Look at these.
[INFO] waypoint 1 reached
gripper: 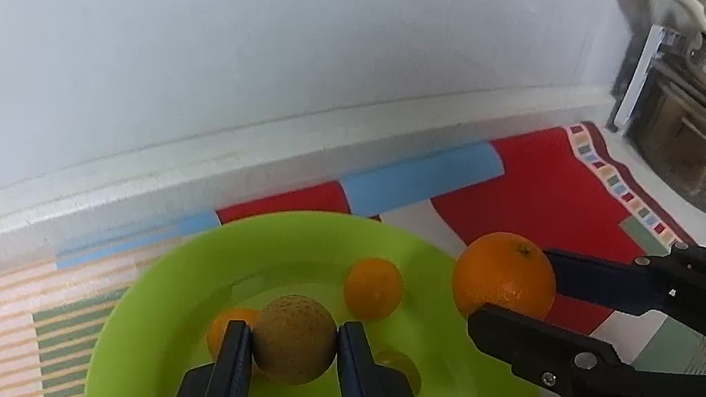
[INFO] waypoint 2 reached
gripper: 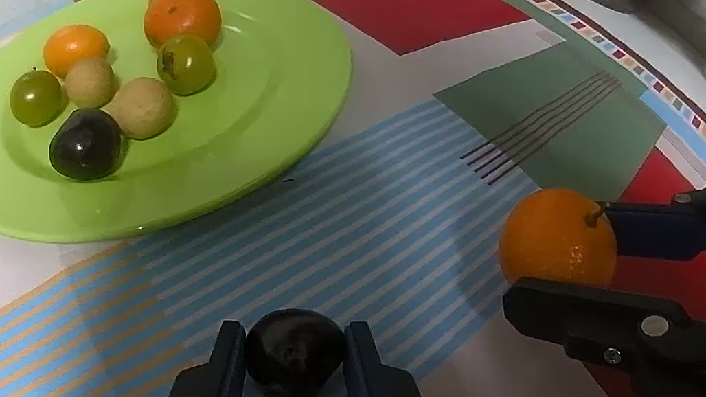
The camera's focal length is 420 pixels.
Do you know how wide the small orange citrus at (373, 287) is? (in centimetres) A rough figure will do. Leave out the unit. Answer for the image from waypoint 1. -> 3
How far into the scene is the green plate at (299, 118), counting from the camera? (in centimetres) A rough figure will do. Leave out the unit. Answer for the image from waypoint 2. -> 17
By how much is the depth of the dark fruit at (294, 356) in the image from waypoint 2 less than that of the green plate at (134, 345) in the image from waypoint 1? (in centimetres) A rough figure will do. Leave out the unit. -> 8
